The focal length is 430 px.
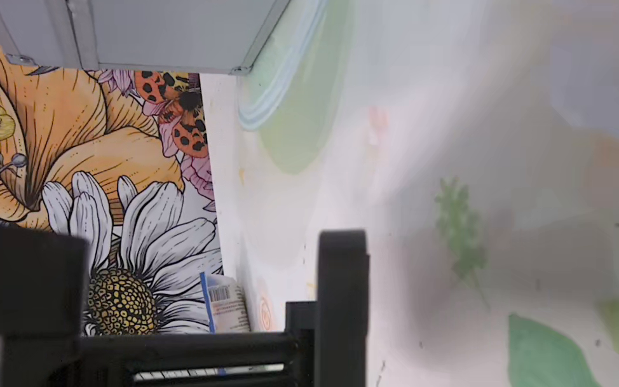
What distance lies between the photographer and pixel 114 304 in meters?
0.565

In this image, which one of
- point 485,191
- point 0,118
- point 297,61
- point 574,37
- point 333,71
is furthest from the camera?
point 0,118

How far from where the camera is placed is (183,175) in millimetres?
616

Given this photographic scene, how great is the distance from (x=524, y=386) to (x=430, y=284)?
0.051m

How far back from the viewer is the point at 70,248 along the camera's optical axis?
73 millimetres

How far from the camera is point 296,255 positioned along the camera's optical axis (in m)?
0.305

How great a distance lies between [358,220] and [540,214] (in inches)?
4.22

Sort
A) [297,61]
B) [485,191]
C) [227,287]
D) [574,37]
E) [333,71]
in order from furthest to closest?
1. [227,287]
2. [297,61]
3. [333,71]
4. [485,191]
5. [574,37]

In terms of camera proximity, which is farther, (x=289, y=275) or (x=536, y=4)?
(x=289, y=275)

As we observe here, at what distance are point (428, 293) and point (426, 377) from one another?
0.036 meters

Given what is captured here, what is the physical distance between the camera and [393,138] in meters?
0.186

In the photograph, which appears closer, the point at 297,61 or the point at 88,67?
the point at 297,61

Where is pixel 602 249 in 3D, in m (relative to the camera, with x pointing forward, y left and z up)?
(0.103, -0.075, -0.013)

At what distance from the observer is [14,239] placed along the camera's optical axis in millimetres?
68

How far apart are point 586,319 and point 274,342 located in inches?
3.29

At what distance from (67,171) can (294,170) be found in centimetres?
39.7

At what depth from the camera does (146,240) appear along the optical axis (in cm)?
58.8

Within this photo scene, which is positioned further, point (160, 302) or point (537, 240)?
point (160, 302)

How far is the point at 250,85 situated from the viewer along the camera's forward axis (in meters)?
0.368

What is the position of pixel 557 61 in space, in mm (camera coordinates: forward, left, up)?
(114, -65, 32)

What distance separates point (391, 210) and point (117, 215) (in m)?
0.484

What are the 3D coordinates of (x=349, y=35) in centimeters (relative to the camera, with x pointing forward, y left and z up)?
(21.5, -2.0, 6.8)

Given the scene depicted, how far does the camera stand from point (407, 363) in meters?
0.185
